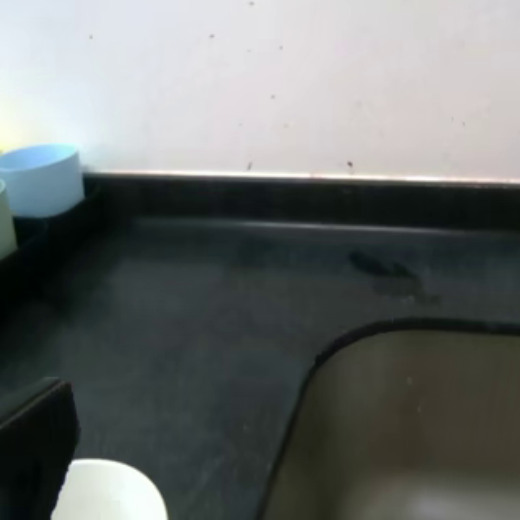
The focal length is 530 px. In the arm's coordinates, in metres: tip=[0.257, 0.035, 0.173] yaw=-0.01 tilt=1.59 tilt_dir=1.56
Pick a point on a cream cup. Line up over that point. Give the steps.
Cream cup: at (117, 493)
Where the gripper would land: below the image
Offset right in the image ~ -0.080 m
Offset up in the image ~ 0.046 m
Image right, in the arm's axes = (cos(yaw), sin(yaw)) = (cos(-0.01), sin(-0.01)) = (1.000, -0.010)
Image up, in the arm's axes = (-sin(yaw), cos(yaw)) = (0.010, 1.000)
Move = offset right * image right + offset up * image up = -0.080 * (1.000, -0.010) + 0.046 * (0.010, 1.000) = (-0.080, 0.047) m
Goal = tip + move = (0.257, 0.035) + (-0.080, 0.047) = (0.177, 0.082) m
Length of the move = sqrt((-0.080)**2 + 0.047**2) = 0.093 m
Already lined up (within 0.02 m)? 0.093 >= 0.02, so no
